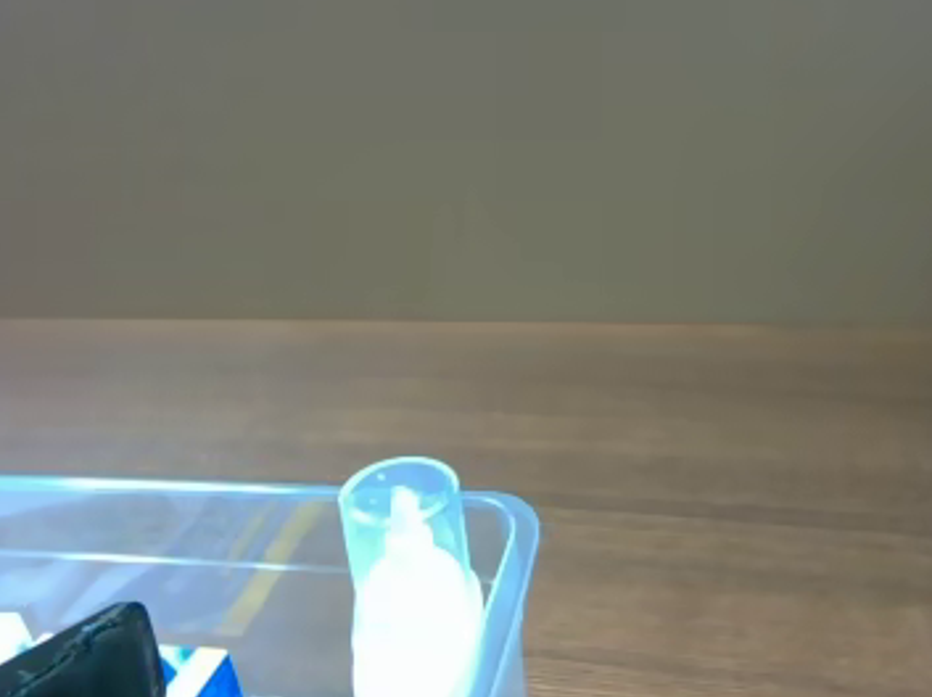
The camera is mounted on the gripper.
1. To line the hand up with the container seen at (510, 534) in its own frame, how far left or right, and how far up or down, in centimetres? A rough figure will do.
left 3 cm, down 10 cm
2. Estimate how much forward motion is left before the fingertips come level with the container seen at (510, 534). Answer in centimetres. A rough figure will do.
~14 cm
